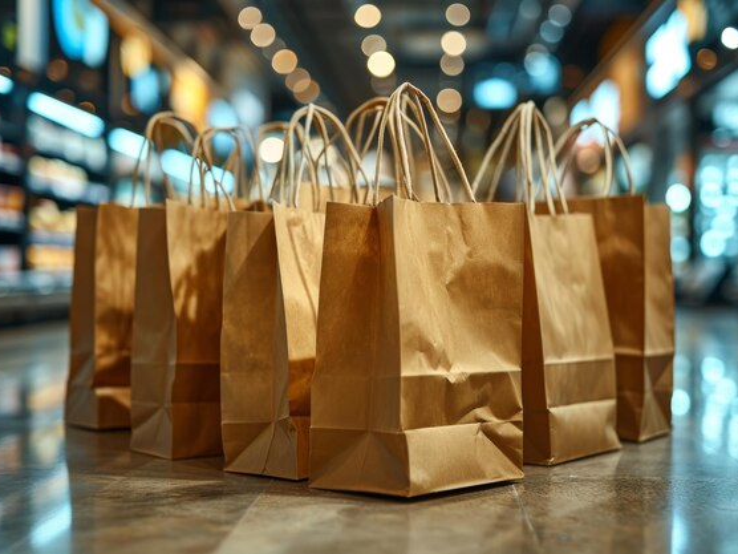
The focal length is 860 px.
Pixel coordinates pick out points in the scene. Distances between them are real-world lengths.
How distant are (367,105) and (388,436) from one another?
1030mm

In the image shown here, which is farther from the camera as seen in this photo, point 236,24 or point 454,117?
point 454,117

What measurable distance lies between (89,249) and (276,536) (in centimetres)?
165

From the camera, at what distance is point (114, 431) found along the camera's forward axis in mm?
2848

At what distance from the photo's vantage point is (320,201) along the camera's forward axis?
2.69m

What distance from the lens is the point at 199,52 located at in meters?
12.1

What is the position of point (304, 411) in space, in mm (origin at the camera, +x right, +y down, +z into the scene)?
(-160, 333, 2138)

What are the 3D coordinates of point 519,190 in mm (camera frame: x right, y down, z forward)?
(507, -290, 2888)

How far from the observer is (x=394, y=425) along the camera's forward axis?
187 cm

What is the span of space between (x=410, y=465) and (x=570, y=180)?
18615 mm

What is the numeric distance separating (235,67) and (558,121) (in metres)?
7.51

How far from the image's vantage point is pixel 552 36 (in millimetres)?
16000

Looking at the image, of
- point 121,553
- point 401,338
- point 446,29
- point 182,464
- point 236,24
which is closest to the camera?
point 121,553

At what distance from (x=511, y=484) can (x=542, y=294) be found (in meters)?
0.53

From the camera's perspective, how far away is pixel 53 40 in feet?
26.4

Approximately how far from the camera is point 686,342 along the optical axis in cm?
671

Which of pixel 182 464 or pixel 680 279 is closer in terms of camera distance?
pixel 182 464

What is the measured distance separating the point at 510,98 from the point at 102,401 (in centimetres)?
1882

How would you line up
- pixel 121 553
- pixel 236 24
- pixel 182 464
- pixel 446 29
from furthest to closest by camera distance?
pixel 446 29, pixel 236 24, pixel 182 464, pixel 121 553

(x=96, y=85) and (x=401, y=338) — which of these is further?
(x=96, y=85)

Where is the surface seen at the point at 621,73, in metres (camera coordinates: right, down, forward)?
(3.76, -3.02, 12.75)

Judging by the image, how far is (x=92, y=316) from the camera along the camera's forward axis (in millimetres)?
2921

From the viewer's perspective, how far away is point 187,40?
1142cm
